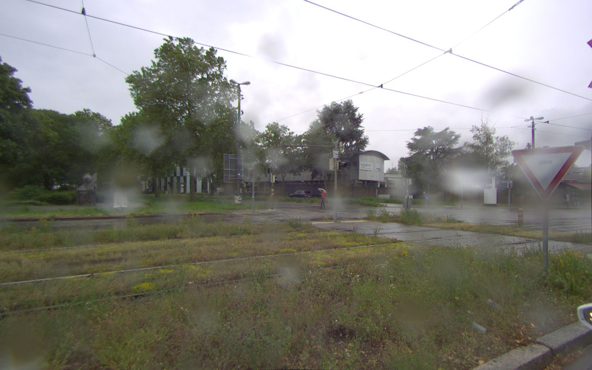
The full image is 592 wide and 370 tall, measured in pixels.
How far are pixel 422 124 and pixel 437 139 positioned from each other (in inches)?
206

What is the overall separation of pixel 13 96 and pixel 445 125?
261 feet

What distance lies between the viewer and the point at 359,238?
8.98 metres

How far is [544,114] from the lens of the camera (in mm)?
8287

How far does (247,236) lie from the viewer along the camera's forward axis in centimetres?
886

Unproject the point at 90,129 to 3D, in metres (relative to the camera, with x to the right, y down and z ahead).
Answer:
(-43.03, -11.42, 62.82)

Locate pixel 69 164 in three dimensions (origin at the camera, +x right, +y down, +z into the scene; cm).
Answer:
(-3616, -343, 4803)

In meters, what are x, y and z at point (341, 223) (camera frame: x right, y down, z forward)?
(1.82, 1.47, 12.82)

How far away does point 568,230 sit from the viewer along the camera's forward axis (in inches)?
441

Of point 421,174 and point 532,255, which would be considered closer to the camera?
point 532,255

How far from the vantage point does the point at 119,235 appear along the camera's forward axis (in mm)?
8673

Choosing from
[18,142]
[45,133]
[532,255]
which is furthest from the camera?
[45,133]

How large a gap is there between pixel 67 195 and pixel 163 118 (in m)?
12.8

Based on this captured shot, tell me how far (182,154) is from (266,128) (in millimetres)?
21402

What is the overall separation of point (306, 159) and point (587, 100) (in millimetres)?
42987

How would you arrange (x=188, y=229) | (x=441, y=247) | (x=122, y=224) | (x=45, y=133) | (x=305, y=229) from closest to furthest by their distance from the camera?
(x=441, y=247)
(x=122, y=224)
(x=188, y=229)
(x=305, y=229)
(x=45, y=133)

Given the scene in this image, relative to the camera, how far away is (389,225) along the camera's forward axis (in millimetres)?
12447

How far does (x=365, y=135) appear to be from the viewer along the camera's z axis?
5720 cm

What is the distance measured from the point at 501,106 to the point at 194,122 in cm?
3398

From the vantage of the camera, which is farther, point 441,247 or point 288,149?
point 288,149

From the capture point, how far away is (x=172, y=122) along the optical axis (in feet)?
124

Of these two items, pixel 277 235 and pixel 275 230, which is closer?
pixel 277 235

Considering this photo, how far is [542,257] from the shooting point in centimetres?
604
